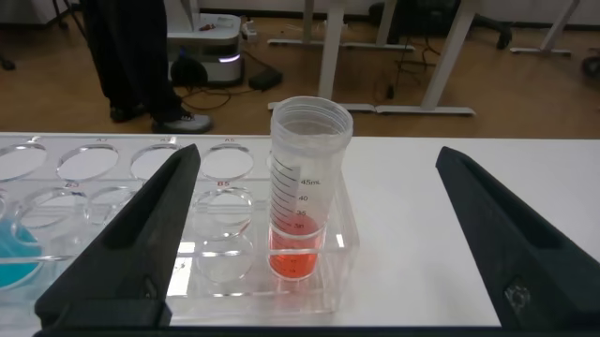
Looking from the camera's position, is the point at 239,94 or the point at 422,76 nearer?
the point at 239,94

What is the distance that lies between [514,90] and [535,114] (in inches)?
11.79

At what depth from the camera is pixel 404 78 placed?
205.0cm

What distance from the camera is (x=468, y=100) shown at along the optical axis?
74.05 inches

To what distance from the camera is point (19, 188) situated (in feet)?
0.470

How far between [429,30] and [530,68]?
2.844 feet

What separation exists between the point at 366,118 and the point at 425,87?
623mm

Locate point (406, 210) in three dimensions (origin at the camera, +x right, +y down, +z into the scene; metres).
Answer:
(0.087, 0.033, 0.236)

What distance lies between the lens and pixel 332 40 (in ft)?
4.595

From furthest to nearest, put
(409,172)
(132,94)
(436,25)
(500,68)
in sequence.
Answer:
1. (436,25)
2. (500,68)
3. (132,94)
4. (409,172)

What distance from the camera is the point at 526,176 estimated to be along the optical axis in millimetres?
274

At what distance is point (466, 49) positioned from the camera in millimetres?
2538

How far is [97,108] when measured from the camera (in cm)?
156.4

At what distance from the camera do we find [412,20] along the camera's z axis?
8.646ft

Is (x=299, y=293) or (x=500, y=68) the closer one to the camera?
(x=299, y=293)

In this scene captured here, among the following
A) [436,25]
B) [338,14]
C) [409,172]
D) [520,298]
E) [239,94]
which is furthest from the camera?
[436,25]

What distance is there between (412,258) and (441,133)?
157.2 centimetres

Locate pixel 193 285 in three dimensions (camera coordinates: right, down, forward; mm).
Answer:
(-59, 69, 176)

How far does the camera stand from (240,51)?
1.803 metres

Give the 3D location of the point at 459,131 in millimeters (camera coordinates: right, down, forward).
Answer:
(883, -193, 1614)

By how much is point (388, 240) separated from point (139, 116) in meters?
1.594

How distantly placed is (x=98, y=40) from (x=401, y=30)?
7.517 feet
